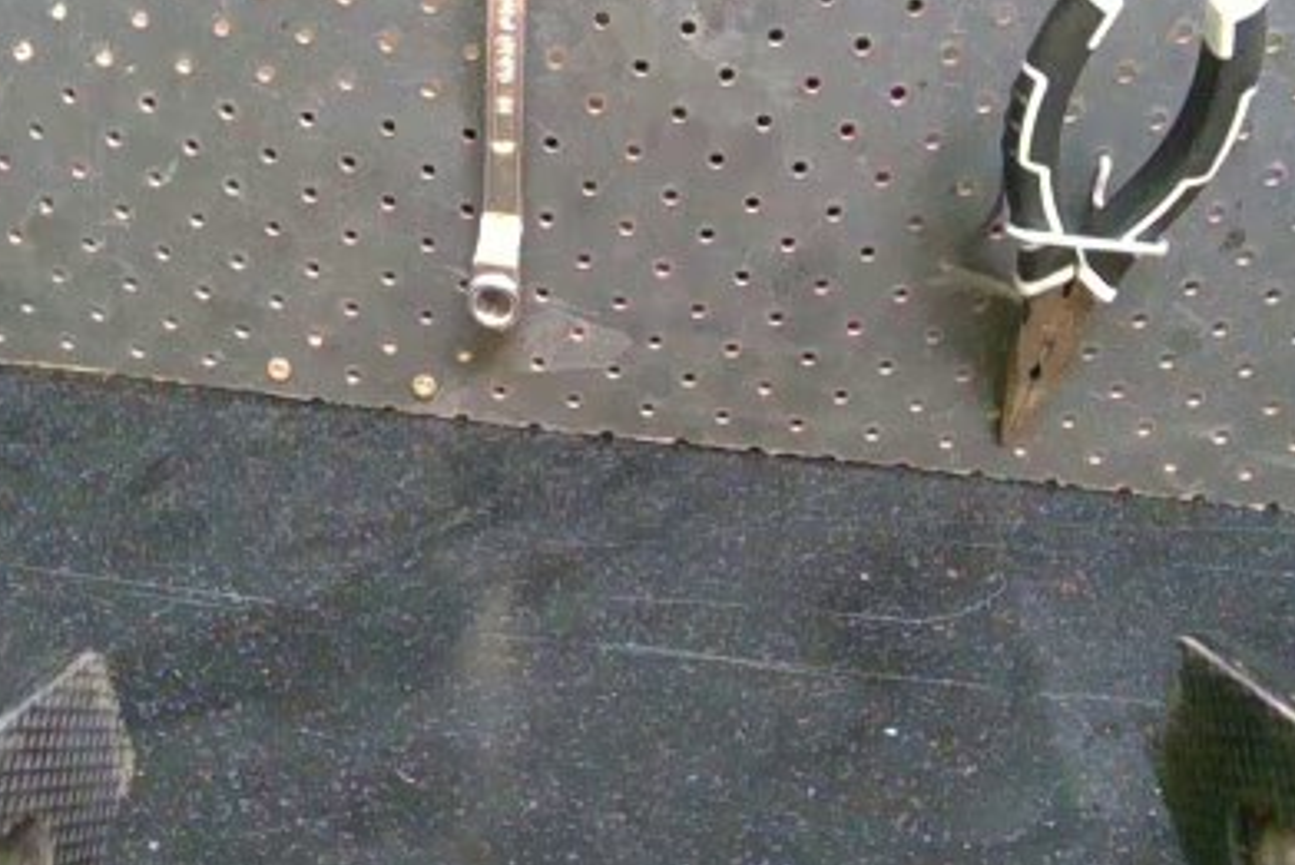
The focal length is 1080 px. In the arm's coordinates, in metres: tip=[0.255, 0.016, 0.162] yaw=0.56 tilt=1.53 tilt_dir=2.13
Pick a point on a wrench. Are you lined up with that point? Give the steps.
Wrench: pixel (505, 14)
Where the gripper would land if lowered vertically: below the picture
Error right in the picture ≈ -0.048 m
Error up in the picture ≈ 0.249 m
Picture right, in the arm's axes = (cos(yaw), sin(yaw)) = (cos(0.56), sin(0.56)) = (0.847, 0.531)
Picture up, in the arm's axes = (-sin(yaw), cos(yaw)) = (-0.531, 0.847)
Move = error right × picture right + error up × picture up = -0.048 × (0.847, 0.531) + 0.249 × (-0.531, 0.847) = (-0.173, 0.185) m
New position = tip + move = (0.255, 0.016) + (-0.173, 0.185) = (0.082, 0.201) m
Length of the move = √((-0.173)² + 0.185²) = 0.253 m
Lined up (within 0.02 m)? 0.253 ≥ 0.02, so no
